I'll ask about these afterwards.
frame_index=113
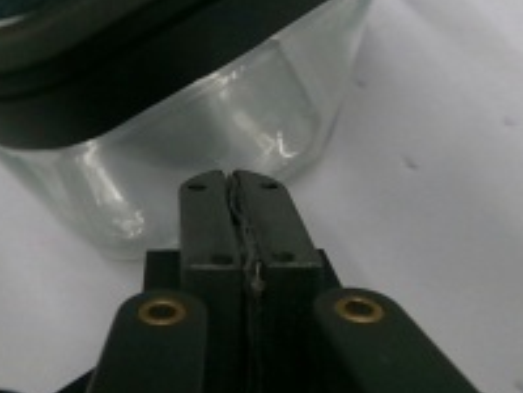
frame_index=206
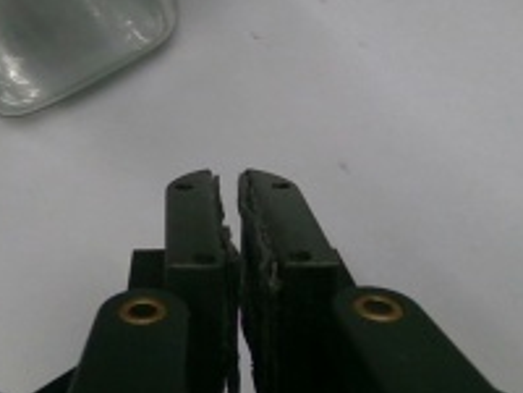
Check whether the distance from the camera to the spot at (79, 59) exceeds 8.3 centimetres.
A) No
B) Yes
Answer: B
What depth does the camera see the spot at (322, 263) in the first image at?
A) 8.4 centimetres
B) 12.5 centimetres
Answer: A
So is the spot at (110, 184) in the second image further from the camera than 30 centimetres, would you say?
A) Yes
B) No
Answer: B
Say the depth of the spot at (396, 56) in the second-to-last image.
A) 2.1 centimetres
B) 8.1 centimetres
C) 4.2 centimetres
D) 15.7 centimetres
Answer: D
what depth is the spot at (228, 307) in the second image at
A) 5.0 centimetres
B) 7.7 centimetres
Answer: B
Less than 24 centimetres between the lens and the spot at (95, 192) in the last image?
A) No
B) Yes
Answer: B
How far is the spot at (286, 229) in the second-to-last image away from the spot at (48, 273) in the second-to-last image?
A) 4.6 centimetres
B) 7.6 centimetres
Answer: B
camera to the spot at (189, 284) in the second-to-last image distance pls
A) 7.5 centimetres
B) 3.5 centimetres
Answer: A
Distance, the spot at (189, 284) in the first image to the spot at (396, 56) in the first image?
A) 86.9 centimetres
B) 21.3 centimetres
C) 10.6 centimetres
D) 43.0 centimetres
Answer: C
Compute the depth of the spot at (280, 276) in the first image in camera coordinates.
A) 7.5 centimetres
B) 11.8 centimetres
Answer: A
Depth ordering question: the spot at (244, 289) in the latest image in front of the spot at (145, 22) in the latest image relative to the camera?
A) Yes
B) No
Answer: A
